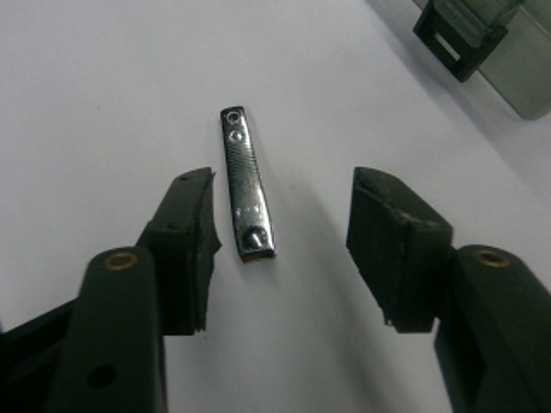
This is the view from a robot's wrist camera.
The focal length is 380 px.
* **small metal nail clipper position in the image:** [247, 184]
